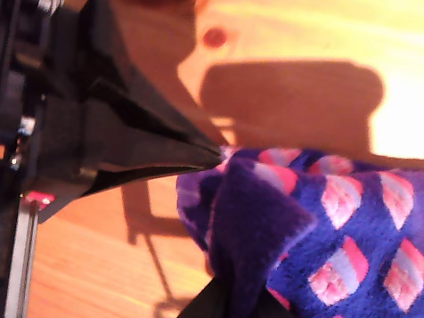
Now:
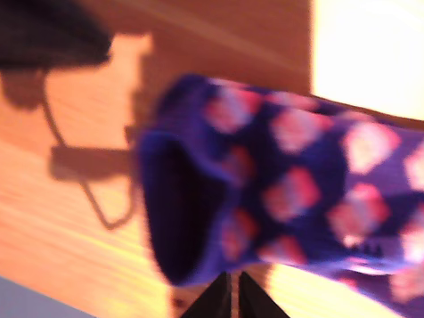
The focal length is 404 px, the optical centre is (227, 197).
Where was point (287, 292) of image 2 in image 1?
out of view
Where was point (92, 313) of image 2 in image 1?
out of view
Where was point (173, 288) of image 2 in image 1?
out of view
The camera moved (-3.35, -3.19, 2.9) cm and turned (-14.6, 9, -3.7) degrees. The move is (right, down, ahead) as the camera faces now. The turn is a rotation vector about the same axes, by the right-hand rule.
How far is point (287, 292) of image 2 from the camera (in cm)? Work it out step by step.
In image 1: out of view, so can't triangulate
Estimated depth ≈ 22.5 cm
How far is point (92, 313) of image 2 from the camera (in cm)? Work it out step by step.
In image 1: out of view, so can't triangulate
Estimated depth ≈ 25.1 cm
